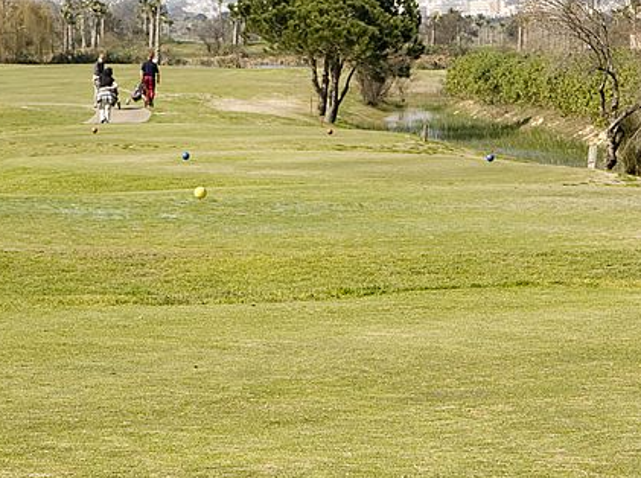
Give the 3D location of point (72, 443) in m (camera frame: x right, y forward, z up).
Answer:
(-1.82, 10.95, -1.50)

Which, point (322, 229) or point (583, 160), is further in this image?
point (583, 160)

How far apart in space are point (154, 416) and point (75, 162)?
104 feet

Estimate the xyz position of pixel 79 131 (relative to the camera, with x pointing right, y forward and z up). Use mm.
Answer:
(-8921, 55396, 3991)

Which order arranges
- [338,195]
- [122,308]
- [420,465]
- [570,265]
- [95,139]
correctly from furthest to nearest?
[95,139], [338,195], [570,265], [122,308], [420,465]

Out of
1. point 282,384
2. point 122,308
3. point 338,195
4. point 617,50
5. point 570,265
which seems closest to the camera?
point 282,384

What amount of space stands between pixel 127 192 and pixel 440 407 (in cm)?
2324

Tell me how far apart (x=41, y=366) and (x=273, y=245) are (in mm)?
11609

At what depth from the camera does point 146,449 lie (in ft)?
35.4

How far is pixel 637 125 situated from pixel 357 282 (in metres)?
43.7

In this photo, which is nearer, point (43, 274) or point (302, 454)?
point (302, 454)

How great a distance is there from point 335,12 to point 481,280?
5681 cm

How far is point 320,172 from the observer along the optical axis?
129 feet

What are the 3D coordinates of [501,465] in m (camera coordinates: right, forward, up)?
(1.22, 10.38, -1.53)

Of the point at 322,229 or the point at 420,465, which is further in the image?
the point at 322,229

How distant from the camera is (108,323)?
17.7 metres

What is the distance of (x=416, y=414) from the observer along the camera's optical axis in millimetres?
12246

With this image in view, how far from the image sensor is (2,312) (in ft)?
62.4

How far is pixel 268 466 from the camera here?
10.4 metres

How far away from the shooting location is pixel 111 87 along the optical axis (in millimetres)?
58122

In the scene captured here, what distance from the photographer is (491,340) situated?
52.5ft

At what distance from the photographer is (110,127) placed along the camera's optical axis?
189ft

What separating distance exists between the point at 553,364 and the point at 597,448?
11.9 ft
